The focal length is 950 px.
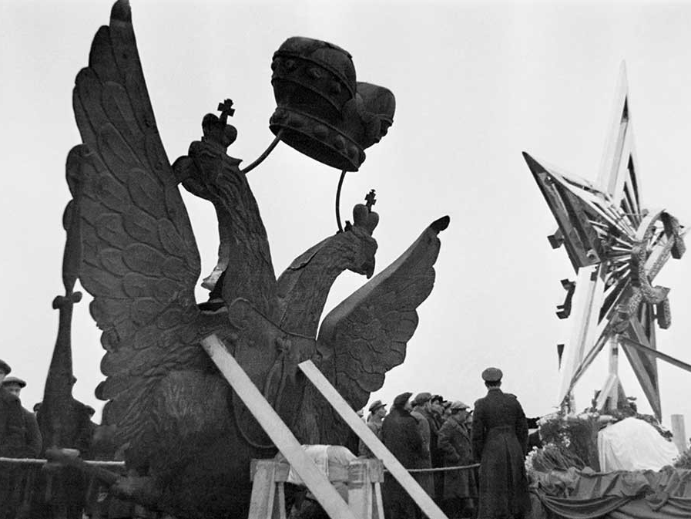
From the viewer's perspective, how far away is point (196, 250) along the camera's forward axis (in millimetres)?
4588

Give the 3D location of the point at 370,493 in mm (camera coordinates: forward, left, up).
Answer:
(4561, -119, -1128)

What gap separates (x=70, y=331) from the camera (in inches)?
166

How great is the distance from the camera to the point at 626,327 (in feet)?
42.4

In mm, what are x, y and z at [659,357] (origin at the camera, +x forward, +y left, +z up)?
(13200, -4352, -1358)

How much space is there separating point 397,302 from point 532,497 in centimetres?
313

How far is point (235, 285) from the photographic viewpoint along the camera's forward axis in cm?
485

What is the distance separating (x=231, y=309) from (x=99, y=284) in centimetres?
80

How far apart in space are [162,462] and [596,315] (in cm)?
888

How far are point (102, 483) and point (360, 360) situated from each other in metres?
1.85

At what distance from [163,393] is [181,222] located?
818mm

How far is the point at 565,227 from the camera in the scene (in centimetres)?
1215

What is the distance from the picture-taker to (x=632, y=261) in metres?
12.7

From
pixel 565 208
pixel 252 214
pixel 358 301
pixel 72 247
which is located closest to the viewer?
pixel 72 247

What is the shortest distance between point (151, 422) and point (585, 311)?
8.84m

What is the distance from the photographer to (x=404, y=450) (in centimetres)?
810

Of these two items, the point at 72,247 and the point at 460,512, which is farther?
the point at 460,512

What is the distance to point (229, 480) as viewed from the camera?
465 centimetres

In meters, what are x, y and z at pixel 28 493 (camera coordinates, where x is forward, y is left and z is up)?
(5.06, 1.70, -1.26)

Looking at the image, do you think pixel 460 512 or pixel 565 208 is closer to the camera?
pixel 460 512

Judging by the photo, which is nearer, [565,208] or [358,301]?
[358,301]

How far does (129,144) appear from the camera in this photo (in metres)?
4.35

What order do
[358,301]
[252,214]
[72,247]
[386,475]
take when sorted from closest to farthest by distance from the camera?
1. [72,247]
2. [252,214]
3. [358,301]
4. [386,475]
